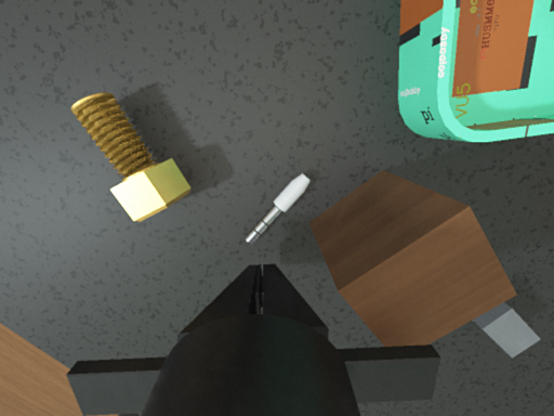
**Question:** Report the distance pixel 132,105 lies ahead of the fingertips along the gripper's heading.
**Answer:** Roughly 16mm

**Question:** Report the distance the plug at pixel 279,206 lies ahead of the fingertips along the gripper's heading.
**Answer:** Roughly 8mm

**Question:** The gripper needs to line up with pixel 462,193; what side-to-side move does that take?
**Answer:** Right by 125mm

**Question:** On the wrist camera, does the arm need to shift up or down to be pointed dead at the block at pixel 409,260?
**Answer:** Up

